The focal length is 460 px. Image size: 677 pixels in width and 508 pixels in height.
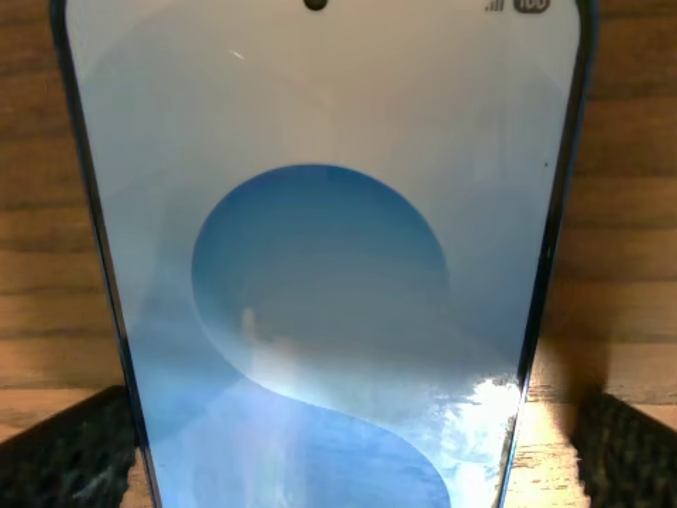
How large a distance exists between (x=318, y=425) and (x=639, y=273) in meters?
0.07

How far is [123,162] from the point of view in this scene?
0.07 m

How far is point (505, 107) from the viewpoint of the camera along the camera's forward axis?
6.5 centimetres

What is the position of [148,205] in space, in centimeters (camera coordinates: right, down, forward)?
(-3.0, -0.8, 7.5)

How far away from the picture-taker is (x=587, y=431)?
0.301 ft

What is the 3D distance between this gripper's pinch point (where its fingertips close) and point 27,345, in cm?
7.0

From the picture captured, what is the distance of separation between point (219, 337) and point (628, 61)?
82 mm

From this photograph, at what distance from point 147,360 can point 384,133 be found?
0.199 ft

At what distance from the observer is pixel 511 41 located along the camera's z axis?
0.06 meters

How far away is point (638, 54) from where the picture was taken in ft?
0.22

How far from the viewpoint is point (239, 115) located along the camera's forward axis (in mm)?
68

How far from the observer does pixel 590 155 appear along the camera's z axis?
0.07m

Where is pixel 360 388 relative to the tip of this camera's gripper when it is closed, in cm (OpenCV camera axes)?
(0.0, -0.8, -0.8)

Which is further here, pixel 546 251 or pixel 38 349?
pixel 38 349

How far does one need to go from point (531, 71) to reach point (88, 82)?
0.06m

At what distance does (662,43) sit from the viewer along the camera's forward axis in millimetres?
66

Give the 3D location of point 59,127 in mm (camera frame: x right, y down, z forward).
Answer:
(-47, -21, 79)

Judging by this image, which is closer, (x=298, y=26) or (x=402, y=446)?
(x=298, y=26)

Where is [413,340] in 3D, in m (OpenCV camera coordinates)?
(0.014, 0.016, 0.082)

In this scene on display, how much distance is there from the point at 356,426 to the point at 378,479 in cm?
1.5

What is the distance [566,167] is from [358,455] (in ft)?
0.22

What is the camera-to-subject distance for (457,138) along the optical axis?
0.220 ft

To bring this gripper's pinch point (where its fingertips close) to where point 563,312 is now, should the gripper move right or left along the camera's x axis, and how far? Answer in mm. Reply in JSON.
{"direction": "right", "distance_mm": 38}

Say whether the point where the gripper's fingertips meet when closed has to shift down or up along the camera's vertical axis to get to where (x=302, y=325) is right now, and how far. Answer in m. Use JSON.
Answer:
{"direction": "up", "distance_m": 0.021}

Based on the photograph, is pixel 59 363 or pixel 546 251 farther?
pixel 59 363
